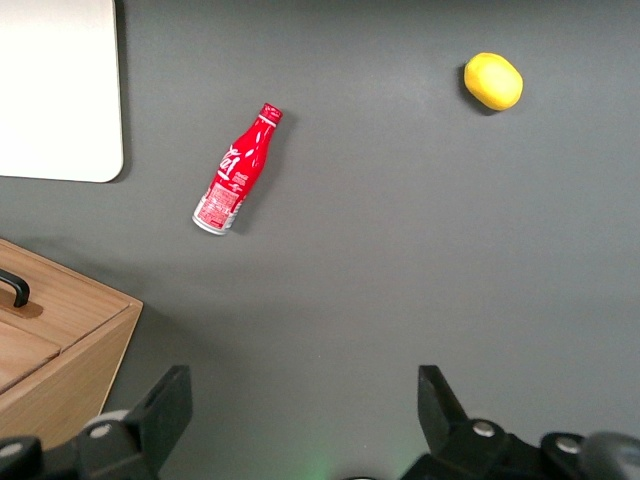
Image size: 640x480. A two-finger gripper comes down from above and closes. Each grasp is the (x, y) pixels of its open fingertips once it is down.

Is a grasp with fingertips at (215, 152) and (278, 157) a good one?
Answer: Yes

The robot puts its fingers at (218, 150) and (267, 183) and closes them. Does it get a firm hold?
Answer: Yes

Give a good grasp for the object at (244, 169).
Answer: [[218, 155], [264, 182]]

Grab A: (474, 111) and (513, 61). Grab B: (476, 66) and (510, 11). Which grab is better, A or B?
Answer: A

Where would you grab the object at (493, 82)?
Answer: [[469, 111], [515, 59]]

